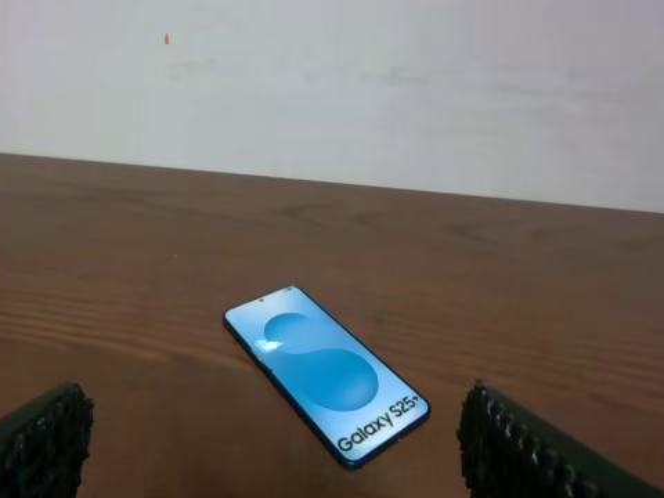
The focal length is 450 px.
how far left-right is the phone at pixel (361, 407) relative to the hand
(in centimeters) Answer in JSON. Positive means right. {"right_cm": 5.2}
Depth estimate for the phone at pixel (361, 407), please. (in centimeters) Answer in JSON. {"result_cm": 28.6}
